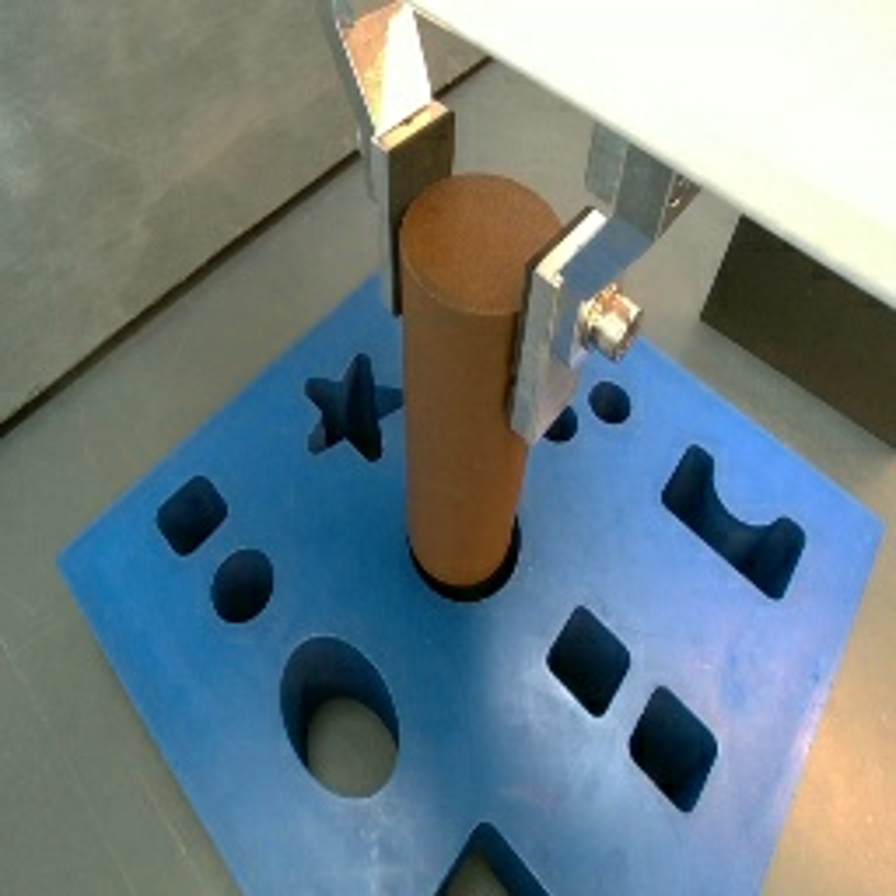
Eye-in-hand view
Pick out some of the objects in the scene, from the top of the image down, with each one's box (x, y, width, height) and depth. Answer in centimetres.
dark rectangular block: [704, 217, 192, 231]; 30.8 cm
blue board with holes: [60, 284, 822, 612]; 18.2 cm

